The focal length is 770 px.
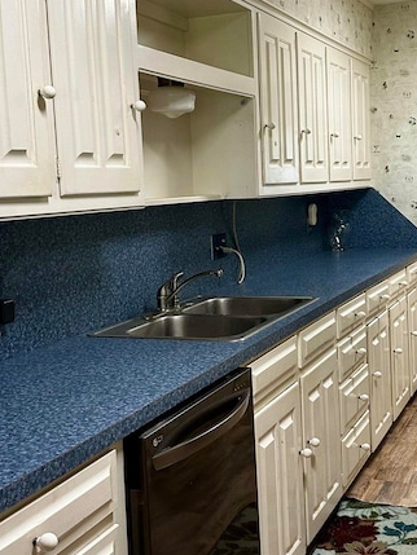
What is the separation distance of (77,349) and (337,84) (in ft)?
8.58

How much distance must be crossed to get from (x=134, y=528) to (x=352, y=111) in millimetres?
3433

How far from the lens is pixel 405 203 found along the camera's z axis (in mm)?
5034

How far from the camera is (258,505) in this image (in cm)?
233

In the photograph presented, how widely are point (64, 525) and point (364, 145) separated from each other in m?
3.85

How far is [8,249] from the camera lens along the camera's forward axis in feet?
7.38

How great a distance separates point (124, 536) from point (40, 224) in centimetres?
105

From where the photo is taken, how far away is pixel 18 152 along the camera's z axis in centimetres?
185

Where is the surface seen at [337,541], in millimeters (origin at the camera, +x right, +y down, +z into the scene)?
(503, 1025, 3021)

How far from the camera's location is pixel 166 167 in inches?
123

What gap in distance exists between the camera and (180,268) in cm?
323

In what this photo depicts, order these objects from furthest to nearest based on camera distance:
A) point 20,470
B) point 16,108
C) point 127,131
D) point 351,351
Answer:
point 351,351 → point 127,131 → point 16,108 → point 20,470

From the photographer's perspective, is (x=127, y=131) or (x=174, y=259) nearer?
(x=127, y=131)

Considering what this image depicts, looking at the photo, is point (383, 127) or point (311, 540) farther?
point (383, 127)

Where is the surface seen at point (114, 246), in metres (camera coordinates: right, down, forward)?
(-0.33, -0.11, 2.77)

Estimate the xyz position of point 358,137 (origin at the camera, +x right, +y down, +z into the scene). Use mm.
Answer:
(926, -866, 4703)

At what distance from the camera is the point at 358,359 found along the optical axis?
347 cm

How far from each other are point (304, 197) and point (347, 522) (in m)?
2.17

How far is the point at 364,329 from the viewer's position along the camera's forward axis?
3.57 m

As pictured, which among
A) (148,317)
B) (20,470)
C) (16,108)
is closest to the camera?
(20,470)

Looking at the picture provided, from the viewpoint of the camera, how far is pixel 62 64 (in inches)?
78.3

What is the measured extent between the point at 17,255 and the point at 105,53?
64 centimetres

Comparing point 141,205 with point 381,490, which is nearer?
point 141,205
